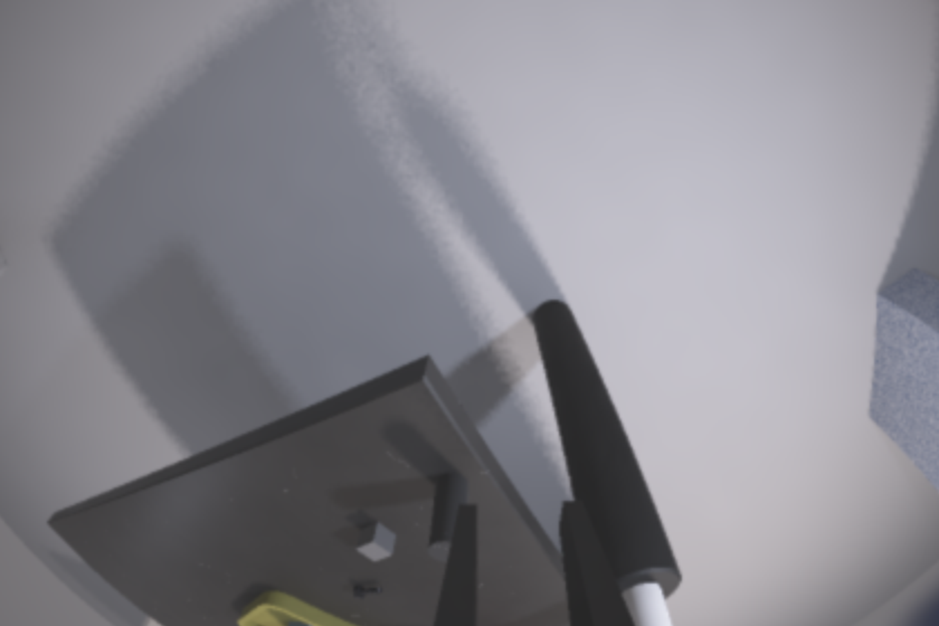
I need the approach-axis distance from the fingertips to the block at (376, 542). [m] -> Approximately 0.11 m.
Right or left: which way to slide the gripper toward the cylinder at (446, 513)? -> Left, no doubt.
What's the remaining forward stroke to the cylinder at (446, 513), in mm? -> Still 96 mm.
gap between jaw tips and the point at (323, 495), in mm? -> Around 243 mm, I'd say.
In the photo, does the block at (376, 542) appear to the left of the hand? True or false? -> true
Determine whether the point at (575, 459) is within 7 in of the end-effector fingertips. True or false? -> false
